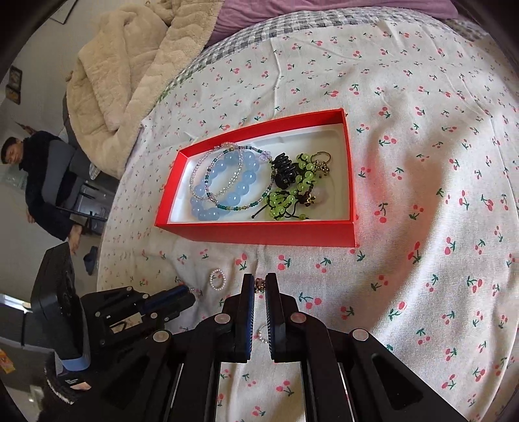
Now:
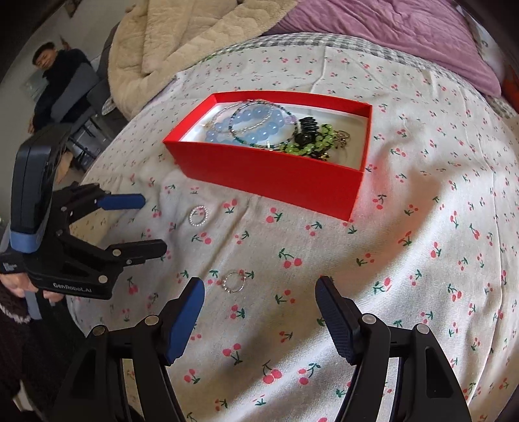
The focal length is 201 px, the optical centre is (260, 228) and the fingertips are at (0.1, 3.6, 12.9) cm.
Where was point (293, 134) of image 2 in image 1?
[272, 176]
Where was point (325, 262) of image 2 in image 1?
[342, 294]
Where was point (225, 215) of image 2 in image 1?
[240, 272]
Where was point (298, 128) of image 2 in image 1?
[274, 169]
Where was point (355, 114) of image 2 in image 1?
[328, 124]
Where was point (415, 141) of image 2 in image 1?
[400, 118]
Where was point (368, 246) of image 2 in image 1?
[379, 269]
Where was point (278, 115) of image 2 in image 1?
[250, 158]
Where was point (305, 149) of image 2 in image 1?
[288, 197]
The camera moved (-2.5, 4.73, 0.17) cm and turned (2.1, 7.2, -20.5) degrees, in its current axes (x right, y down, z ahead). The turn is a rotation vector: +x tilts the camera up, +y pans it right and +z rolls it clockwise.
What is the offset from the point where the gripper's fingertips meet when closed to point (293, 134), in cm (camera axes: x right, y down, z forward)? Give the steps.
Match in image 1: (272, 176)
Lens distortion: too large to triangulate
Depth ≈ 15.6 cm
Right of the camera ≈ 2.8 cm
Down from the camera ≈ -8.0 cm
Offset = (right, down, depth) - fingertips = (2.8, -8.0, 15.6) - (0.1, 3.6, 12.9) = (2.7, -11.6, 2.7) cm
Would the fingertips close on that exact spot? no
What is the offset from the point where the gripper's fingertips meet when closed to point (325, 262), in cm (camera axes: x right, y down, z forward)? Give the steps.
Match in image 1: (342, 294)
Lens distortion: too large to triangulate
Depth ≈ 14.1 cm
Right of the camera ≈ 4.8 cm
Down from the camera ≈ 2.5 cm
Offset = (right, down, depth) - fingertips = (4.8, 2.5, 14.1) - (0.1, 3.6, 12.9) = (4.7, -1.1, 1.2) cm
Would the fingertips close on that exact spot? maybe
